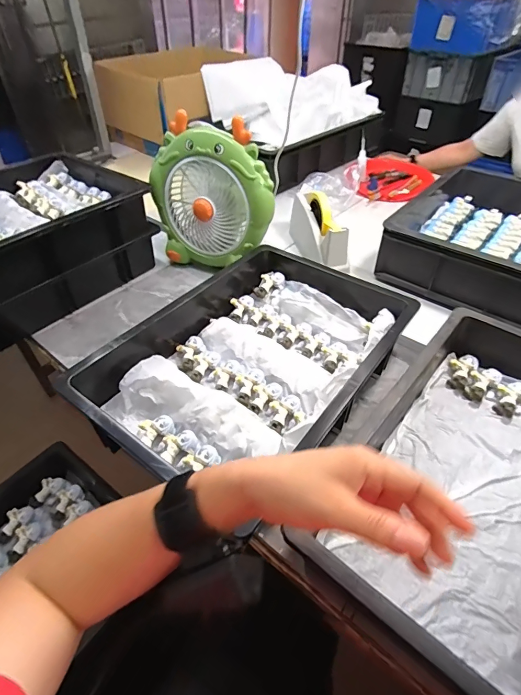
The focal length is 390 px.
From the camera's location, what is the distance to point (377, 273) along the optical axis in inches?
30.68

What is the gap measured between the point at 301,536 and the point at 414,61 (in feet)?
8.243

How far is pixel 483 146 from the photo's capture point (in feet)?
4.129

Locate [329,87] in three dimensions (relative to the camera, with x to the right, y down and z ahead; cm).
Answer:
(21.4, -80.9, 120.6)

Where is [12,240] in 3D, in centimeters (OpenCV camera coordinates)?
(-37.4, -16.0, 58.5)

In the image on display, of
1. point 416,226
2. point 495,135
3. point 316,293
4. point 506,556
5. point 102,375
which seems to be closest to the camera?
point 506,556

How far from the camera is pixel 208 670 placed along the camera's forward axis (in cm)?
42.3

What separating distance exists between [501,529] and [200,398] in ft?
1.242

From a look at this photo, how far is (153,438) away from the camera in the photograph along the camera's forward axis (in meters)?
0.493

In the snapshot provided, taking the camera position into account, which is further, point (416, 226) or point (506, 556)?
point (416, 226)

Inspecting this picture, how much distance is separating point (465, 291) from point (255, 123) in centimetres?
96.5

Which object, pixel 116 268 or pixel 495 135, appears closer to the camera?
pixel 116 268

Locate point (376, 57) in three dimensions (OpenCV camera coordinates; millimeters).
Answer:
(658, -1646, 2201)

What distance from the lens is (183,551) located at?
26.8 centimetres

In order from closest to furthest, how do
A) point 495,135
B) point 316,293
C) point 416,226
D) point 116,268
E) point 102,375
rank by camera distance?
point 102,375 < point 316,293 < point 116,268 < point 416,226 < point 495,135

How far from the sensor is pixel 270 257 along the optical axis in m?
0.703

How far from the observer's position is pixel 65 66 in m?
1.099

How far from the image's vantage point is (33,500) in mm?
708

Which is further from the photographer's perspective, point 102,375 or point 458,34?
point 458,34

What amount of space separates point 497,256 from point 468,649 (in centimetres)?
66.0

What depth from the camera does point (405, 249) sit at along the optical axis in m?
0.719

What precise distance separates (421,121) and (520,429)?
2236 mm

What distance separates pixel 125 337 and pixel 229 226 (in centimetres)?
34.4
